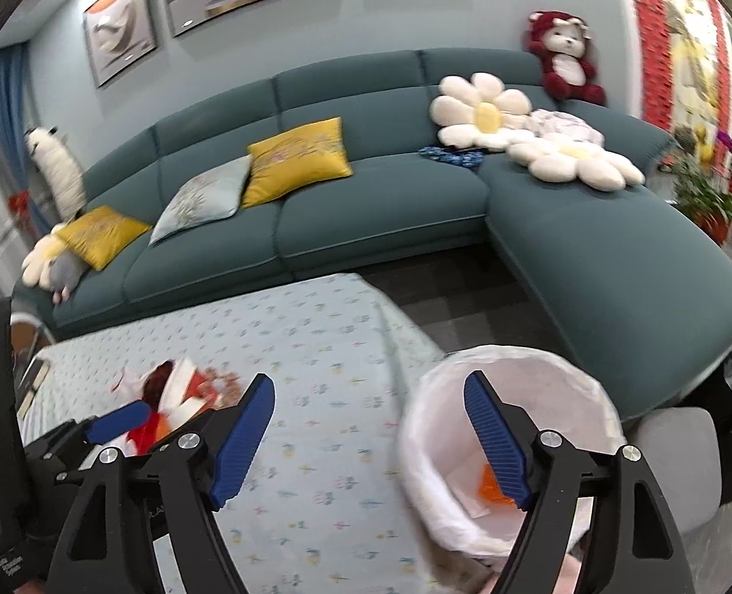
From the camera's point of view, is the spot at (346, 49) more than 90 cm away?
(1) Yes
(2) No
1
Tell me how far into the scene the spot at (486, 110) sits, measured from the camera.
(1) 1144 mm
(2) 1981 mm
1
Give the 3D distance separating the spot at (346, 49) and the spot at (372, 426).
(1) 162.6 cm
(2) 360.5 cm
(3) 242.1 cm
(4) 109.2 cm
1
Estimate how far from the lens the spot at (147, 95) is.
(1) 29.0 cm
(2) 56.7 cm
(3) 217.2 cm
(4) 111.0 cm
4
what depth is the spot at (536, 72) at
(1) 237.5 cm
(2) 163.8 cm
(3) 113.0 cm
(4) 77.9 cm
3
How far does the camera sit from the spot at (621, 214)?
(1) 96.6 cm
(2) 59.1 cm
2
